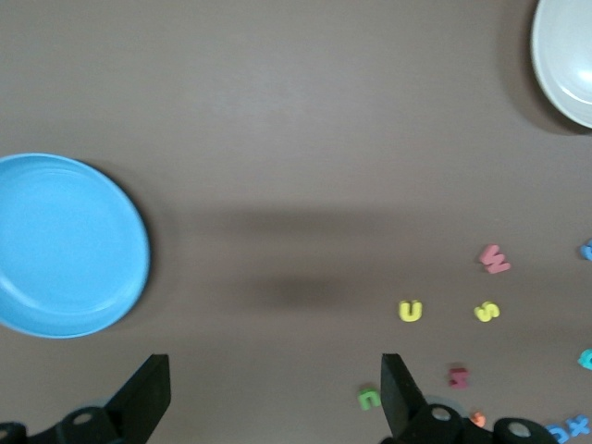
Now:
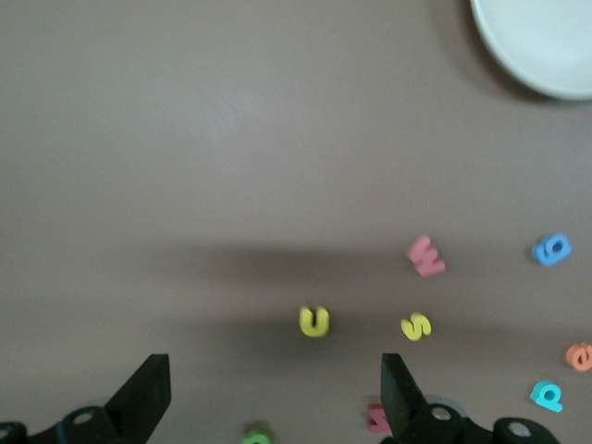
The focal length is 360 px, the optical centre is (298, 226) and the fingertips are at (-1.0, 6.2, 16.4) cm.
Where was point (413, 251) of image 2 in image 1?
[485, 257]
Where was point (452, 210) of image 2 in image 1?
[516, 222]
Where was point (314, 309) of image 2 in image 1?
[411, 302]
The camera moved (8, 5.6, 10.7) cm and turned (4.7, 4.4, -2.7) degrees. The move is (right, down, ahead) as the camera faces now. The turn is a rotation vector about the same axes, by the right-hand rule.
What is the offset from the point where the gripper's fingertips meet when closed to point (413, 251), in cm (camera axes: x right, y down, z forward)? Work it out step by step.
Same point in image 1: (485, 257)
Lens distortion: small
With the camera's turn undone = (485, 257) rotated by (-4.7, -4.4, 2.7) degrees = (451, 293)
Parallax in y = 293 − 251 = 42 px
Pixels from centre = 293 − 226 = 67 px
Depth = (focal length × move down − pixels from centre × move ahead) / parallax = (360 × 5.6 − 67 × 10.7) / 42 = (2016 − 716.9) / 42 = 1299.1 / 42 = 30.9 cm
Right of the camera = (x − centre x) × depth / focal length = (413 − 298) × 30.9 / 360 = 9.9 cm
Down from the camera = (y − centre y) × depth / focal length = (251 − 226) × 30.9 / 360 = 2.1 cm
Offset = (right, down, depth) − fingertips = (9.9, 2.1, 30.9) − (-1.0, 6.2, 16.4) = (10.9, -4.1, 14.5) cm
Between the fingers? no
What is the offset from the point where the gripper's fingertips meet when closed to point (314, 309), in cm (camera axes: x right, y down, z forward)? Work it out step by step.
Same point in image 1: (411, 302)
Lens distortion: small
With the camera's turn undone = (411, 302) rotated by (-4.7, -4.4, 2.7) degrees = (379, 336)
Parallax in x = 379 − 314 = 65 px
Pixels from centre = 379 − 298 = 81 px
Depth = (focal length × move right − pixels from centre × move ahead) / parallax = (360 × 8 − 81 × 10.7) / 65 = (2880 − 866.7) / 65 = 2013.3 / 65 = 31.0 cm
Right of the camera = (x − centre x) × depth / focal length = (314 − 298) × 31.0 / 360 = 1.4 cm
Down from the camera = (y − centre y) × depth / focal length = (309 − 226) × 31.0 / 360 = 7.1 cm
Offset = (right, down, depth) − fingertips = (1.4, 7.1, 31.0) − (-1.0, 6.2, 16.4) = (2.4, 0.9, 14.6) cm
Between the fingers? no
